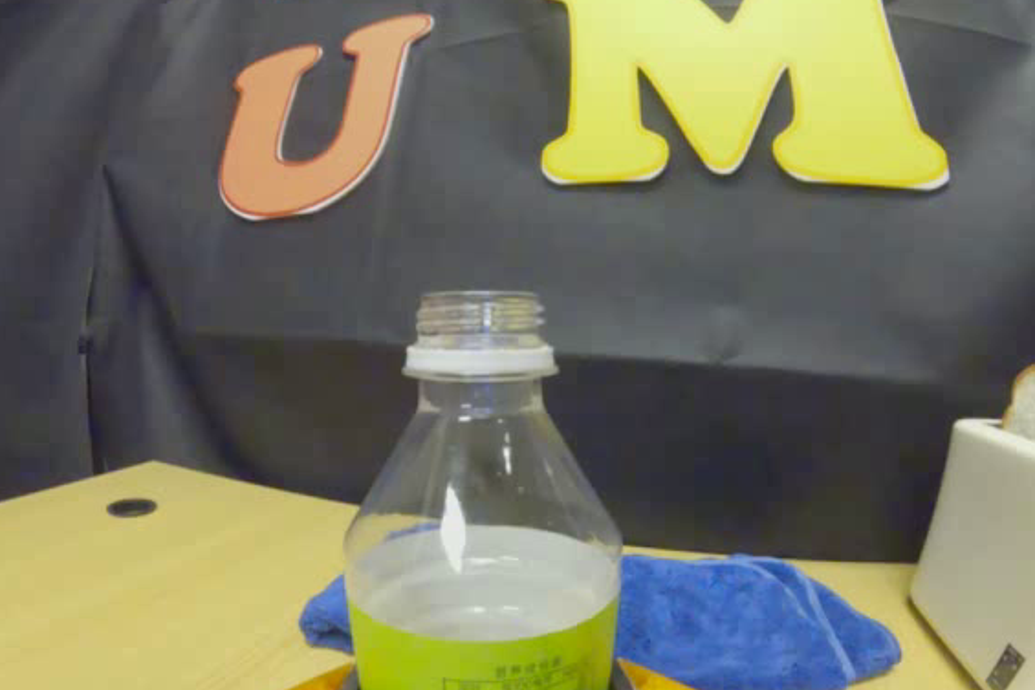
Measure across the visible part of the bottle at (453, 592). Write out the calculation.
Physical size ≈ 5.4 cm
Opposite edges: (348, 592), (616, 592)
Size in the image = 616 - 348 = 268 px
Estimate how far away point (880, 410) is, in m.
0.40
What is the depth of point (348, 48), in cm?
60.1
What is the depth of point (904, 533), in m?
0.41
